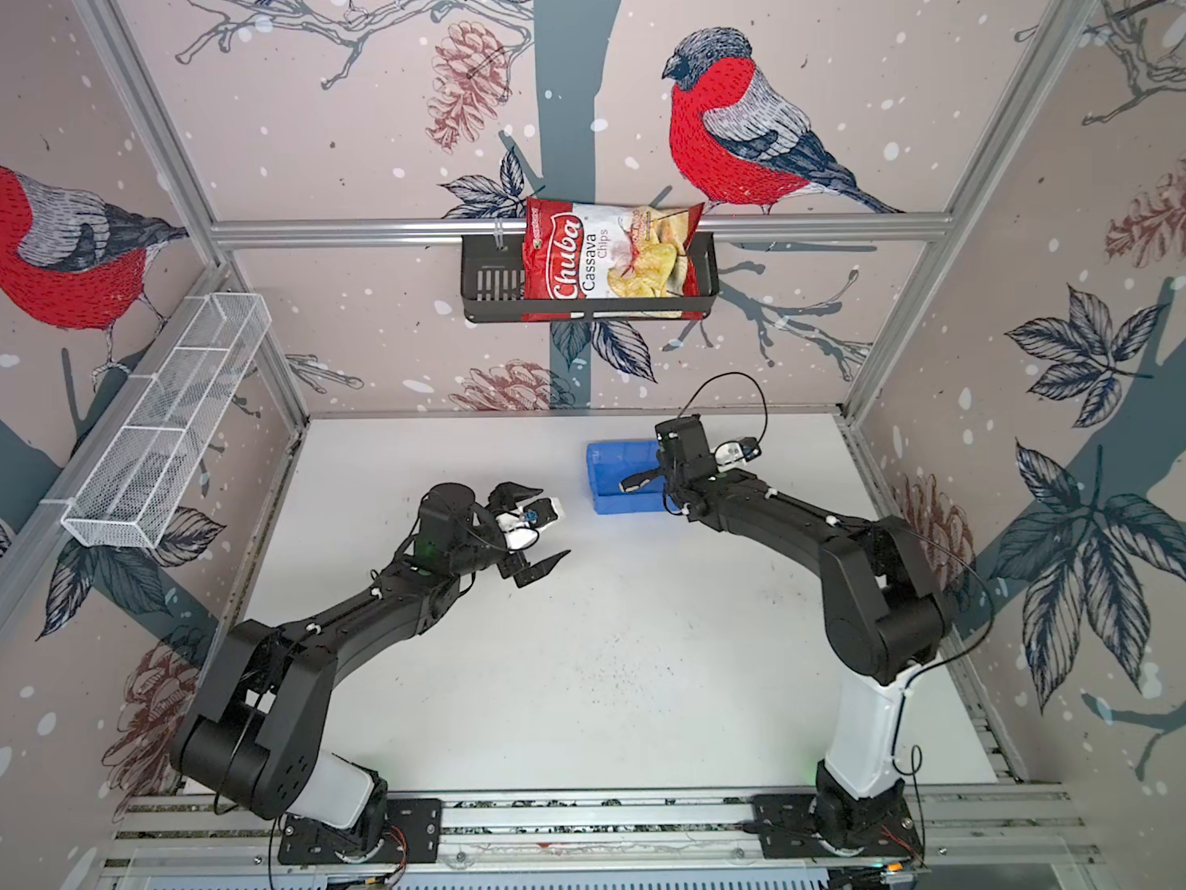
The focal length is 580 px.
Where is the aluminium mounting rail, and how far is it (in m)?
(485, 831), 0.758 m
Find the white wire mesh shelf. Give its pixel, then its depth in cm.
(141, 481), 72.6 cm
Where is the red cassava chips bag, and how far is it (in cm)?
(575, 250), 89.1 cm
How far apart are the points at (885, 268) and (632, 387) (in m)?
0.50
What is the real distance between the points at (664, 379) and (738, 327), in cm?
17.8
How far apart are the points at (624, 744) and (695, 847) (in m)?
0.15
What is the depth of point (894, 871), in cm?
71.0
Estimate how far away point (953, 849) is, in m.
0.74
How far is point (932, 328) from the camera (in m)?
1.02
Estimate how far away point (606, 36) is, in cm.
78.1
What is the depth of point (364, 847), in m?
0.67
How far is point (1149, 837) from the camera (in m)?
0.68
